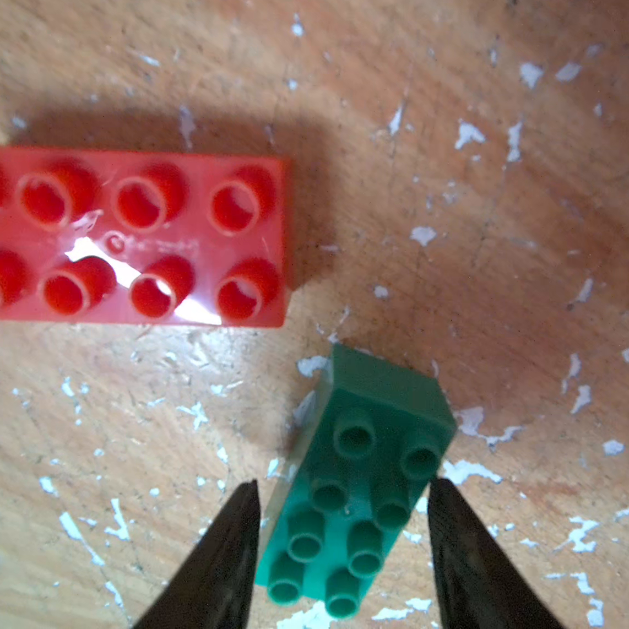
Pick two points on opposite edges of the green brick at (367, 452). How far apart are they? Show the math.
Real size ≈ 6.4 cm
Edge pixels: (308, 597), (402, 368)
Size in the image = sqrt((402 - 308)^2 + (597 - 368)^2) = 248 px
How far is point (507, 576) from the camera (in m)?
0.065
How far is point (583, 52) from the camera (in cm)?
7.9
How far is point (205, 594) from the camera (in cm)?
6.2
